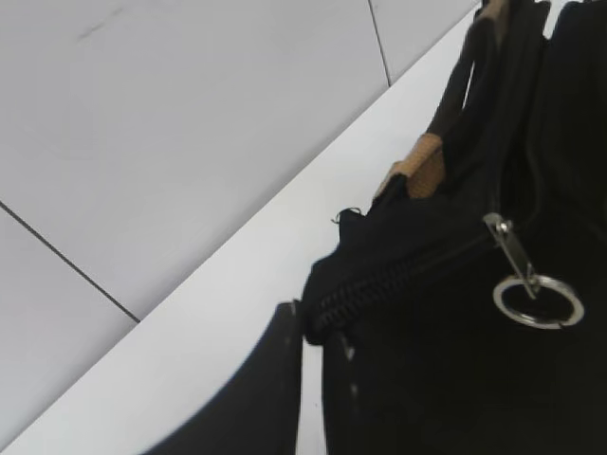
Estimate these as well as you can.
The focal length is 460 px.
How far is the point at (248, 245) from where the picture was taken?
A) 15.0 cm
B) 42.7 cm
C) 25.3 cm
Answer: B) 42.7 cm
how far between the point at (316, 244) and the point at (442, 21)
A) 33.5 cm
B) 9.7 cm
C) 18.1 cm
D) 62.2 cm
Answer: A) 33.5 cm
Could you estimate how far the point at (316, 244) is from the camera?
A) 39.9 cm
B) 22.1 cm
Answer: A) 39.9 cm
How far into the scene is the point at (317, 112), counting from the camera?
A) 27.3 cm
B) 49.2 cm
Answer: B) 49.2 cm
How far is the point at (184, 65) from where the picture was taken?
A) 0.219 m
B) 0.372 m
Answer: B) 0.372 m
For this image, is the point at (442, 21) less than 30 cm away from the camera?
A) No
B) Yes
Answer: A) No
